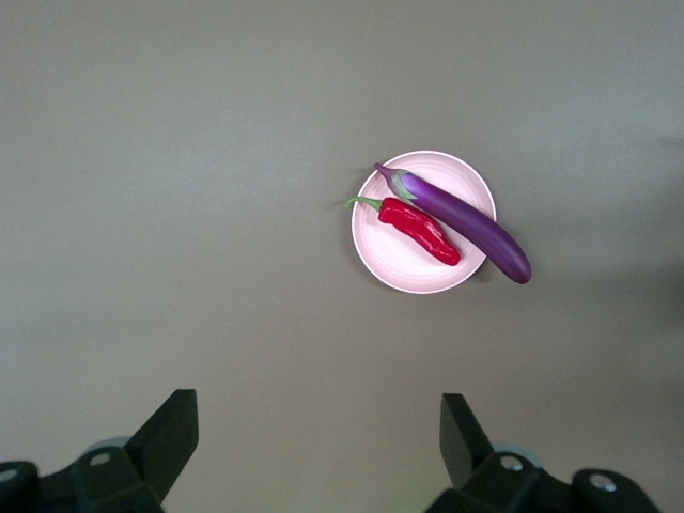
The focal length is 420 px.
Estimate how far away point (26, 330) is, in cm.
66.4
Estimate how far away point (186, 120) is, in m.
0.595
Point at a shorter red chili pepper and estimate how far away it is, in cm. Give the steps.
Position in the image: (412, 221)
Edges: (367, 198), (459, 252)
Apparent span = √((459 − 367)² + (252 − 198)²) = 107 px
True span ≈ 14.8 cm
Distance from the camera = focal length × true span ÷ apparent span = 420 × 14.8 ÷ 107 = 58.1 cm
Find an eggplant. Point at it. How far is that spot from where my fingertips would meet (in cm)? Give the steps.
Where the fingertips would meet: pixel (319, 417), depth ≈ 16.4 cm
Eggplant: pixel (435, 202), depth ≈ 54.0 cm
Ahead = object depth − fingertip depth = 54.0 − 16.4 = 37.6 cm
Right of the fingertips ≈ 12.8 cm
Down from the fingertips ≈ -13.9 cm
Total distance = √(ahead² + right² + down²) = √(37.6² + 12.8² + (-13.9)²) = 42.1 cm
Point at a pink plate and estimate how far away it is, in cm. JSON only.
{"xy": [388, 251], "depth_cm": 60.3}
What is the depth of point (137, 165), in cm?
61.0
